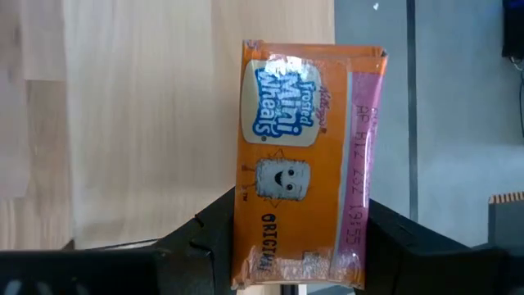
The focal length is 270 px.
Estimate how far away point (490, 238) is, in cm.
202.3
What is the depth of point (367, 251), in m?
0.074
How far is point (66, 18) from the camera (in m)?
0.157
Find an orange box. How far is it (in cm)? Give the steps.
Location: (312, 86)
Opposite edges: (237, 164), (370, 170)
Size in pixels = sqrt((370 - 237)**2 + (170 - 164)**2) = 133 px
Actual size ~ 3.6 cm
Depth = focal length * actual size / size in pixels = 270 * 3.6 / 133 = 7.3 cm
